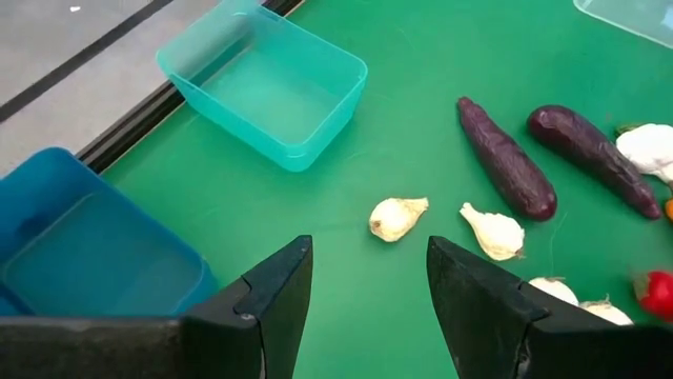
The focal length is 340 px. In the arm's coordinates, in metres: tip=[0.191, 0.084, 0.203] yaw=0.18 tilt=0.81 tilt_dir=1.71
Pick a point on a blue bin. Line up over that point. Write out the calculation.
Blue bin: at (85, 253)
Spot straight below the gripper: (342, 319)
Error right in the image ≈ -0.231 m
Error up in the image ≈ 0.054 m
Image right, in the arm's axes = (cos(yaw), sin(yaw)) = (cos(0.18), sin(0.18)) = (0.984, 0.179)
Image up, in the arm's axes = (-sin(yaw), cos(yaw)) = (-0.179, 0.984)
Move = error right × image right + error up × image up = -0.231 × (0.984, 0.179) + 0.054 × (-0.179, 0.984) = (-0.237, 0.012) m
New position = tip + move = (0.191, 0.084) + (-0.237, 0.012) = (-0.046, 0.096) m
Distance to move = √((-0.237)² + 0.012²) = 0.237 m
Lined up before moving (within 0.02 m)? 0.237 ≥ 0.02, so no
